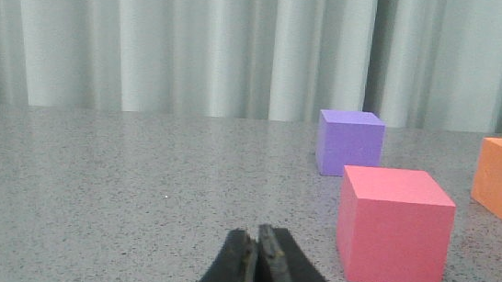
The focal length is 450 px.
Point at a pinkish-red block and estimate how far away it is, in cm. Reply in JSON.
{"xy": [395, 218], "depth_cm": 28.2}
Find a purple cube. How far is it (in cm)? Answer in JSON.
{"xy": [350, 136], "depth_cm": 47.3}
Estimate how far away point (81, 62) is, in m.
0.722
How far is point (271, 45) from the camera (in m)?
0.712
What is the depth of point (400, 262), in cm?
29.2
